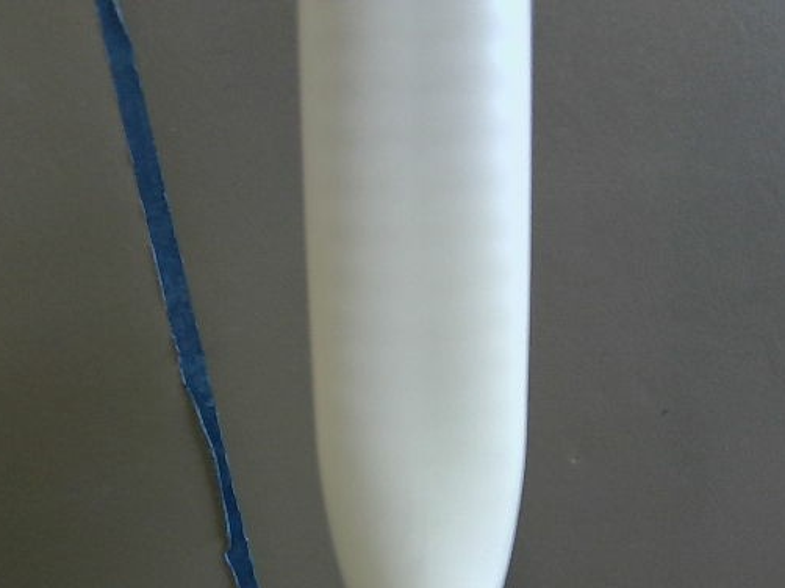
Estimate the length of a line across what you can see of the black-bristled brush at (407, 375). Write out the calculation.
Actual span: about 3.5 cm
Endpoints: (313, 375), (527, 375)
Span in the image = 527 - 313 = 214 px
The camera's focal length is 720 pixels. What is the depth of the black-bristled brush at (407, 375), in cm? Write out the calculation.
Distance = focal length * actual span / span in the image = 720 * 3.5 / 214 = 11.8 cm
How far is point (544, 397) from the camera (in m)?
0.24
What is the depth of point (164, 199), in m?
0.25
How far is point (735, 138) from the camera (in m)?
0.22
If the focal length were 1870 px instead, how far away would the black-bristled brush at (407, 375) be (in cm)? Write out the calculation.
Distance = focal length * actual span / span in the image = 1870 * 3.5 / 214 = 30.6 cm
